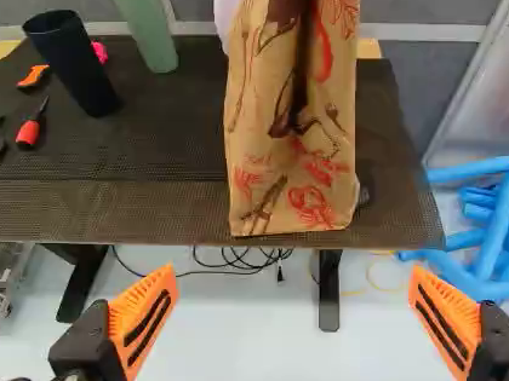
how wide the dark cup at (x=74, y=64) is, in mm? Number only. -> 80
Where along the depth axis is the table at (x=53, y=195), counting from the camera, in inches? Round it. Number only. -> 19
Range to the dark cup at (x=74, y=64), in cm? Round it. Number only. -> 49
